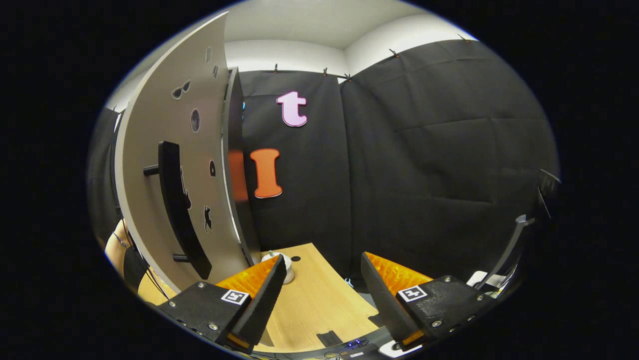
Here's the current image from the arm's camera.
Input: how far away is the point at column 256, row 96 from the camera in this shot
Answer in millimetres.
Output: 864
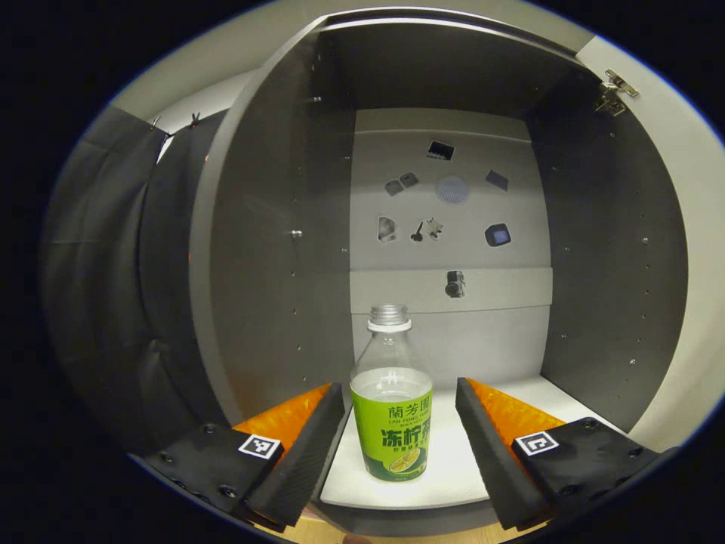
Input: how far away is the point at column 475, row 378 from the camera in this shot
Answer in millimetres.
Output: 342
